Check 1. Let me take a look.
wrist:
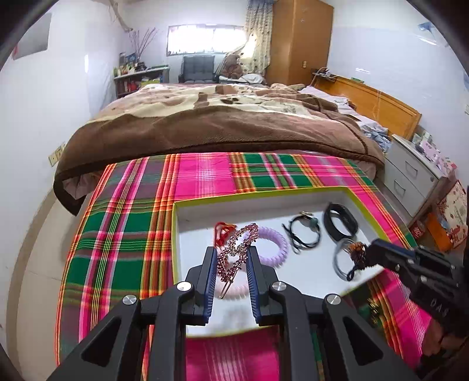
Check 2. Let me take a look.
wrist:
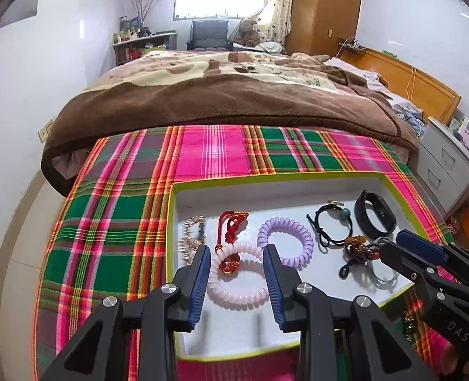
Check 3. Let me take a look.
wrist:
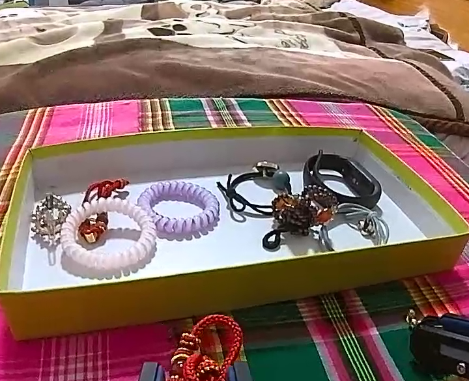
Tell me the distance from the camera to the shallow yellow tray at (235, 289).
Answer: The distance from the camera to the shallow yellow tray at (235, 289) is 19 centimeters.
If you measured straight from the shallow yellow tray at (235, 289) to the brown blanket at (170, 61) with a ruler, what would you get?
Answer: The shallow yellow tray at (235, 289) and the brown blanket at (170, 61) sit about 71 centimeters from each other.
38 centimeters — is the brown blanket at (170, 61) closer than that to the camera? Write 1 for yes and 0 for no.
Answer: 0
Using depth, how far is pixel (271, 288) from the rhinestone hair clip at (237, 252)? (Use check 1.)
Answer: The segment joining pixel (271, 288) and the rhinestone hair clip at (237, 252) has a length of 6 centimeters.
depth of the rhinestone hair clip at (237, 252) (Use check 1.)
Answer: The rhinestone hair clip at (237, 252) appears at a camera distance of 13 centimeters.
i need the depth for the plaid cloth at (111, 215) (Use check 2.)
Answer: The camera is separated from the plaid cloth at (111, 215) by 19 centimeters.
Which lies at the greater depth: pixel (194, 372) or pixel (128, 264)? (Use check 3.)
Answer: For pixel (194, 372) versus pixel (128, 264), the deeper object is pixel (128, 264).
